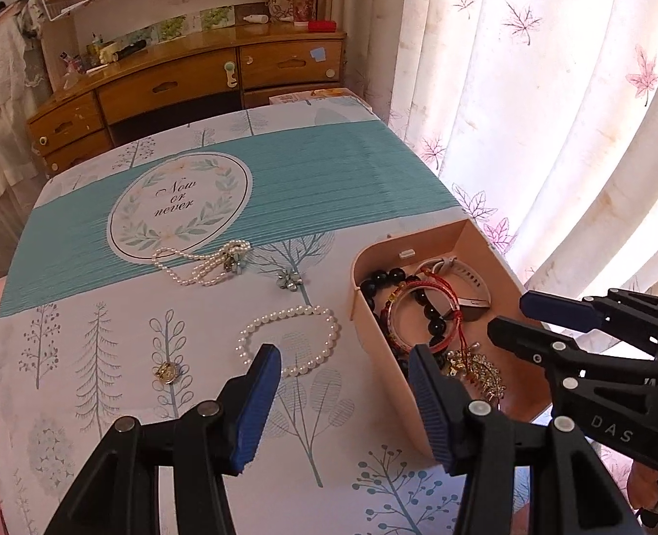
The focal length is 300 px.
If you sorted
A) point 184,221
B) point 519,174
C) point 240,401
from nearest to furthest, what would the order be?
point 240,401 → point 184,221 → point 519,174

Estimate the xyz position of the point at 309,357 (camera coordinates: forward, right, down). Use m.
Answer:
(0.228, -0.016, 0.071)

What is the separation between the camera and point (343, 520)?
0.152 metres

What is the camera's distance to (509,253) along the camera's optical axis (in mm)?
402

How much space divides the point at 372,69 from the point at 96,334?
938 millimetres

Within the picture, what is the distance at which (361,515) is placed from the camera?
0.155 m

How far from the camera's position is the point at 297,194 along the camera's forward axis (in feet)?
1.122

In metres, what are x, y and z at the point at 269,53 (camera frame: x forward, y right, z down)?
(0.753, -0.196, -0.668)

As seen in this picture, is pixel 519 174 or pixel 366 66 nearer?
pixel 519 174

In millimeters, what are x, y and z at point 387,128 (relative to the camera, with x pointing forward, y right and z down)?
(452, 94, -230)

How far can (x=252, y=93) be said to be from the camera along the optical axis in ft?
2.784

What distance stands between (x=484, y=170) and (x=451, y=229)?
0.900 feet

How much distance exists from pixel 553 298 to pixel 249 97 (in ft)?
3.290

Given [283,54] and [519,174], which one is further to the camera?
[283,54]

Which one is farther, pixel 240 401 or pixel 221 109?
pixel 221 109

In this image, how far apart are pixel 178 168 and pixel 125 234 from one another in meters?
0.129

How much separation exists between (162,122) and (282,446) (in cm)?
103.8

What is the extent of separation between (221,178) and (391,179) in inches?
8.62

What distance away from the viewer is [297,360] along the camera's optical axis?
227 millimetres

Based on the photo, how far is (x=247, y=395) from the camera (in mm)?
86

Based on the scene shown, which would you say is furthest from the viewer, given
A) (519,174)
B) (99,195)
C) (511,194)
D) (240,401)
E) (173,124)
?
(173,124)

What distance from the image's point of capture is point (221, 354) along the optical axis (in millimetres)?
227

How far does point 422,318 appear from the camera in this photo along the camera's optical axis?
0.801 ft
